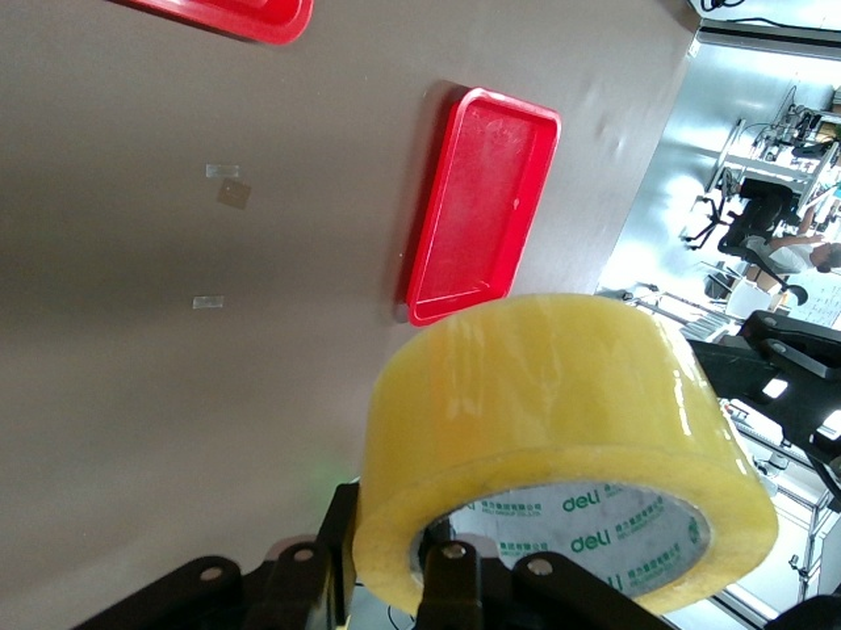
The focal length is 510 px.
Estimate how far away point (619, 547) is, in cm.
15.8
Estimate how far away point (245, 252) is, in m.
0.52
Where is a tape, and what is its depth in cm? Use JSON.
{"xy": [556, 423], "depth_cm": 10.2}
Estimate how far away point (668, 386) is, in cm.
11.4
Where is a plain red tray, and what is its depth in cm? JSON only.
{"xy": [501, 138], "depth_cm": 74.1}
